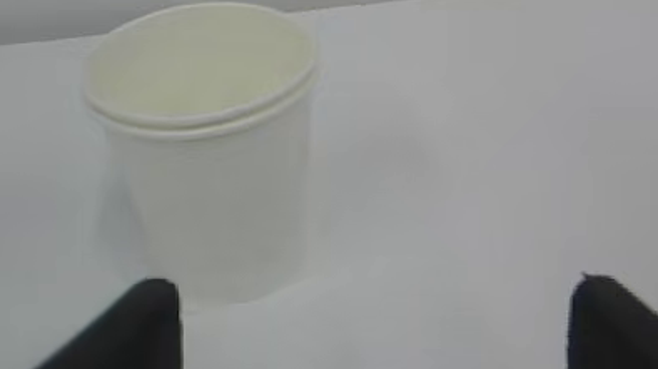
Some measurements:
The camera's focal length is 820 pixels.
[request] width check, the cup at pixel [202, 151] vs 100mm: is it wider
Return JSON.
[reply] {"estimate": false}
